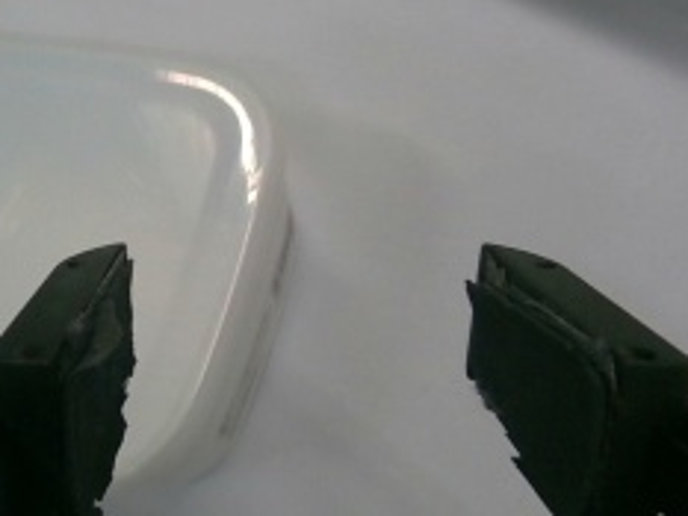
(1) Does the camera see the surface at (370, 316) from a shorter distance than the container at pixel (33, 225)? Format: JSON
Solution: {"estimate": false}
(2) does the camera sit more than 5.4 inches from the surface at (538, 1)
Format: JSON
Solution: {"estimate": true}
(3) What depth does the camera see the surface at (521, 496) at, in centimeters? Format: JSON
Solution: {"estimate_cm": 18.6}
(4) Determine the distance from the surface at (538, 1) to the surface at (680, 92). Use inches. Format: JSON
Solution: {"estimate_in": 2.2}
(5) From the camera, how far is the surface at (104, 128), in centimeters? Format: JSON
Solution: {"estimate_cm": 16.2}
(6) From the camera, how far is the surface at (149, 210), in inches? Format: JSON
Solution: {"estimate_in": 6.0}
